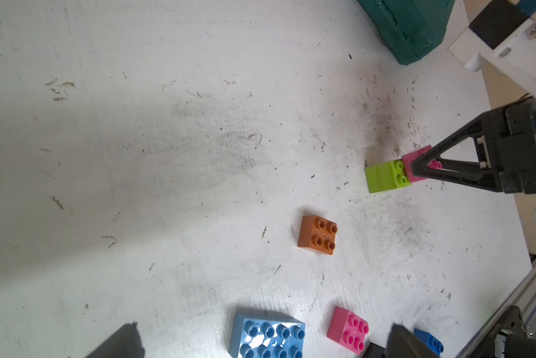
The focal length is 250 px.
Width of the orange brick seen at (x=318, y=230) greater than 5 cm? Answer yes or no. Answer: no
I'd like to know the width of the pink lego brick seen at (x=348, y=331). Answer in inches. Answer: 1.5
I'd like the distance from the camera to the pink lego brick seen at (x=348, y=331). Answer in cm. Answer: 25.3
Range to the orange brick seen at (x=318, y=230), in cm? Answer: 25.0
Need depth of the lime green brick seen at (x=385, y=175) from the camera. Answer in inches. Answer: 12.0
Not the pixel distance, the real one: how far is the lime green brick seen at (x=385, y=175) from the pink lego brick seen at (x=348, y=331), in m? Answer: 0.173
